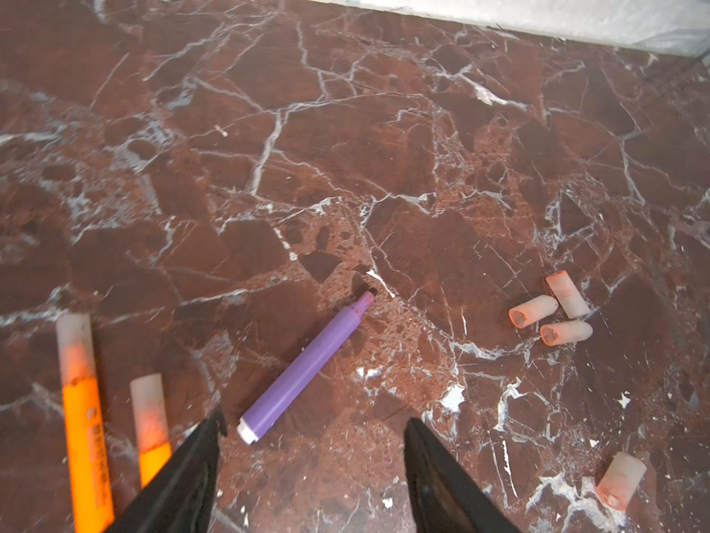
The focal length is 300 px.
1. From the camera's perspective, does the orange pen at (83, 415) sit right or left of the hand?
left
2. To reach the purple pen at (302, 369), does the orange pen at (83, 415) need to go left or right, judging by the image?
right
